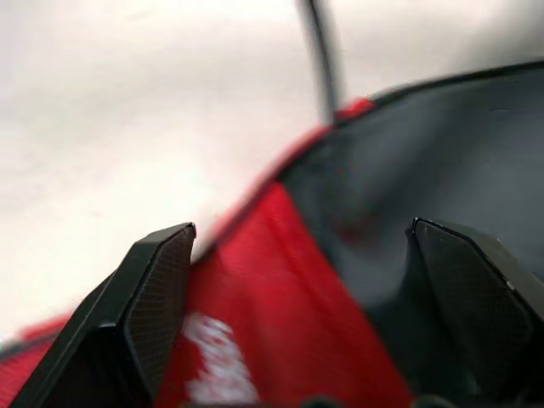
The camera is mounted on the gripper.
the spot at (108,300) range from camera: 6 cm
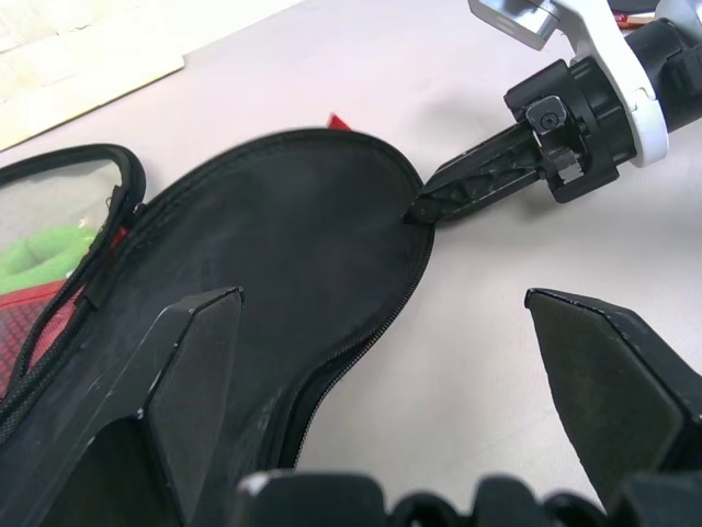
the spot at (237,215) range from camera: 27 cm
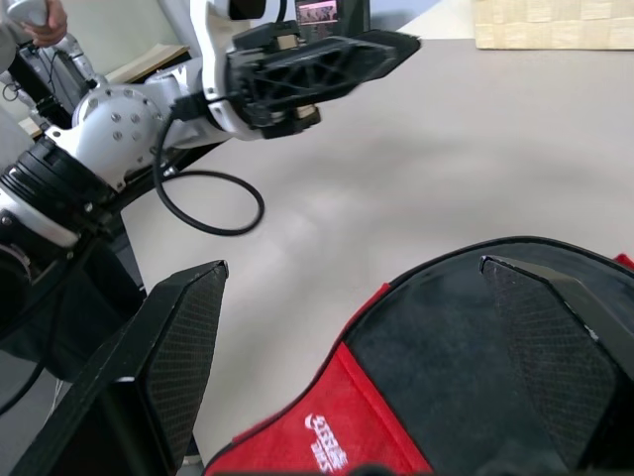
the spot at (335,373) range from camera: 24 cm
